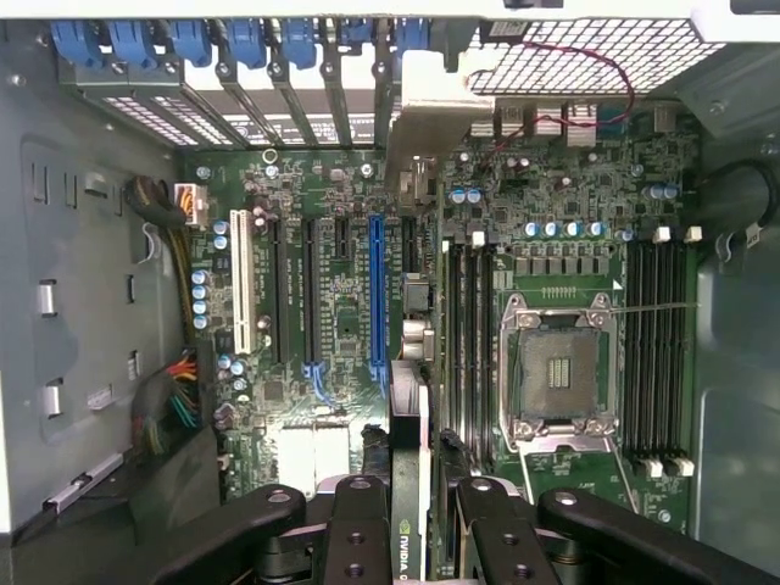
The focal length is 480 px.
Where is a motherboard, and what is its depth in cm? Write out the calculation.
Location: (542, 267)
Opposite edges: (195, 312), (694, 322)
Apparent size = sqrt((694 - 195)**2 + (322 - 312)**2) = 499 px
Real size ~ 31.8 cm
Distance = focal length * real size / apparent size = 480 * 31.8 / 499 = 30.6 cm
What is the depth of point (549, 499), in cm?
9.9
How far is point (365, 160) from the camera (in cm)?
29.7
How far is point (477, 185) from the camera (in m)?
0.299
